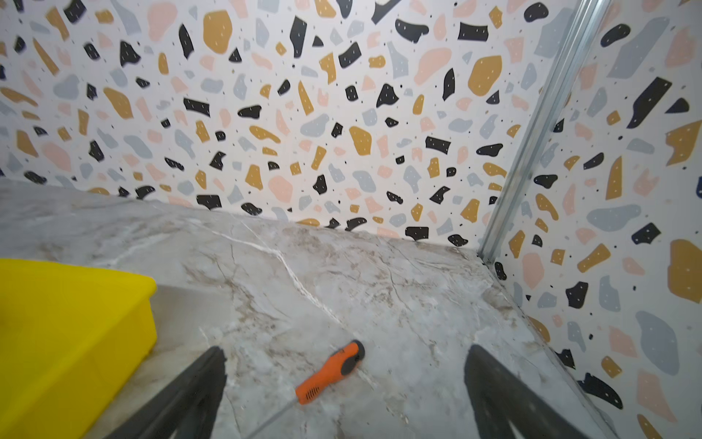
Input: Is the gap between the fingertips and the screwdriver at column 347, row 357 smaller than 100 mm? Write 1 for yes and 0 for no.
Output: 0
